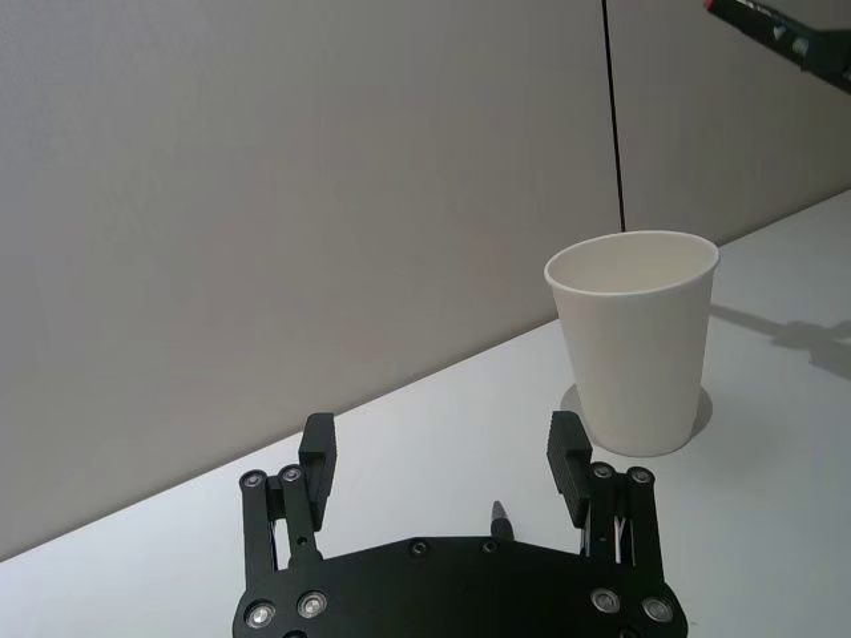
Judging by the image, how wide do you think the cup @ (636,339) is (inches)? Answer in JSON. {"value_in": 3.0}
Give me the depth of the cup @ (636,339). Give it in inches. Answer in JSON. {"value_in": 10.2}
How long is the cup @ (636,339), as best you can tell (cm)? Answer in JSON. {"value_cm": 13.2}
